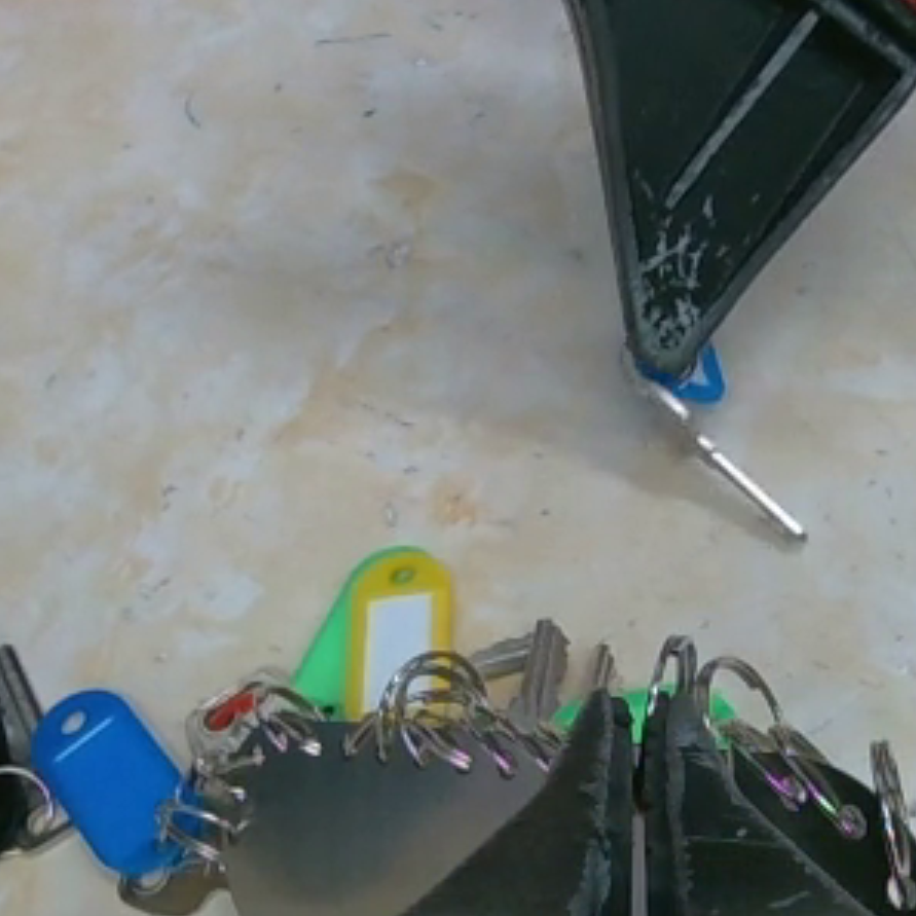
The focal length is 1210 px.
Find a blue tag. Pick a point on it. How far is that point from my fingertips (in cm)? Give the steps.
Where the fingertips would meet: pixel (646, 727), depth ~ 14.9 cm
Blue tag: pixel (106, 769), depth ~ 25.0 cm
Forward = object depth - fingertip depth = 25.0 - 14.9 = 10.1 cm
Right of the fingertips ~ -11.2 cm
Down from the fingertips ~ 2.2 cm
Distance = sqrt(forward**2 + right**2 + down**2) = sqrt(10.1**2 + (-11.2)**2 + 2.2**2) = 15.2 cm
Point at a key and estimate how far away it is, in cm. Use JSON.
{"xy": [673, 408], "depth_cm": 28.5}
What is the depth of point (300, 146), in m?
0.358
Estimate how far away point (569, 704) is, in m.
0.253
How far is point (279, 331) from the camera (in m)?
0.319
